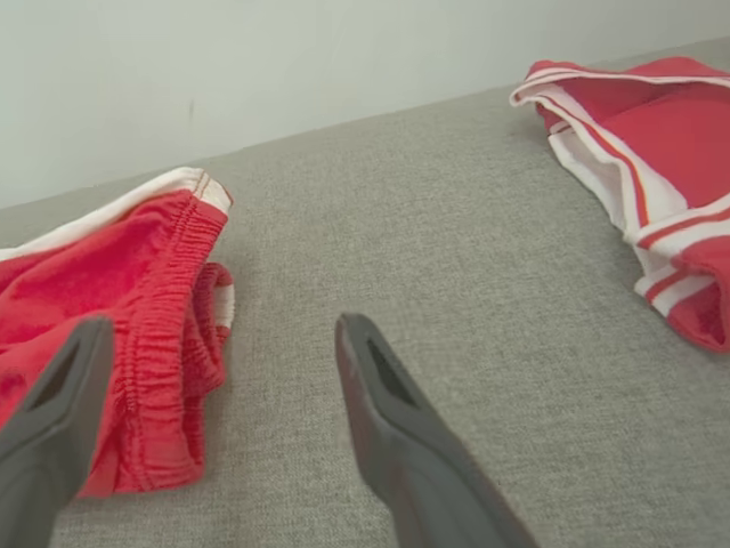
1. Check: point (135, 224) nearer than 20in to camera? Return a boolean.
True
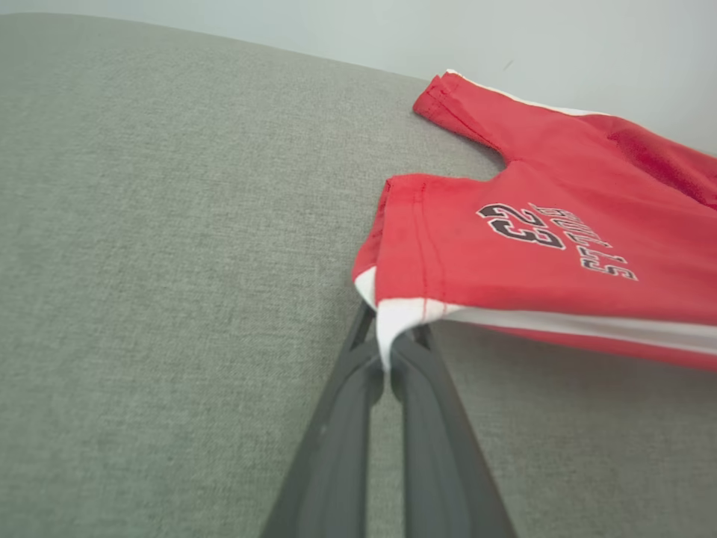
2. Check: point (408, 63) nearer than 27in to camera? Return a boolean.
True
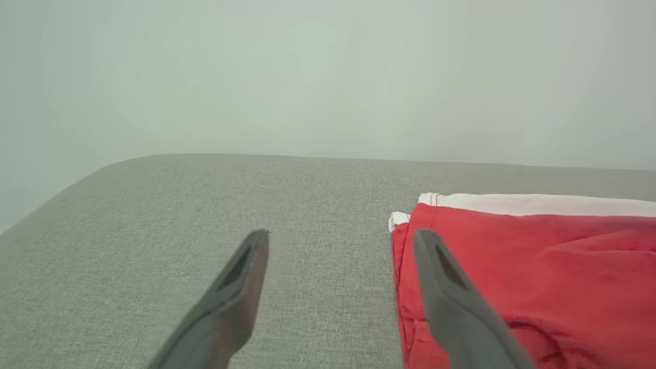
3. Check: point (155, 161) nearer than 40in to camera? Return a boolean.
True
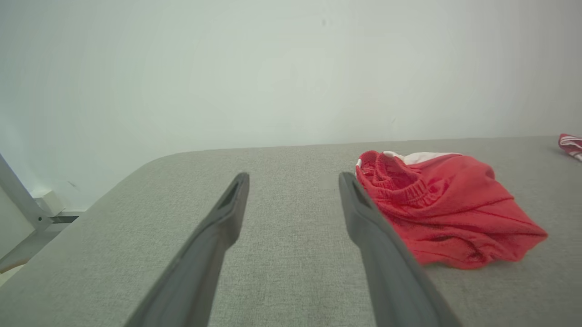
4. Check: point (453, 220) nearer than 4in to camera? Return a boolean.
False
